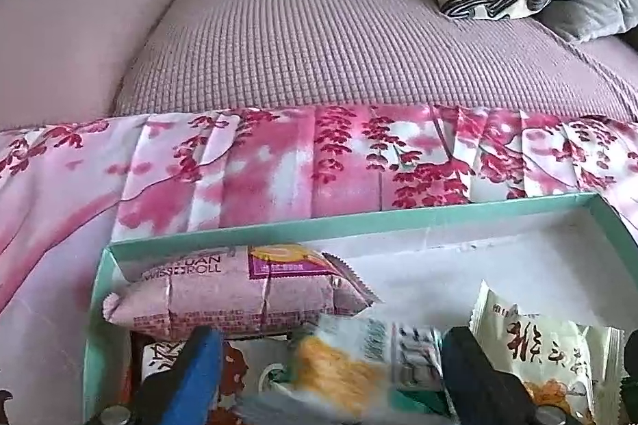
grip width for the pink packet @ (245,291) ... 0.036 m
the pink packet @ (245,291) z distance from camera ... 0.156 m
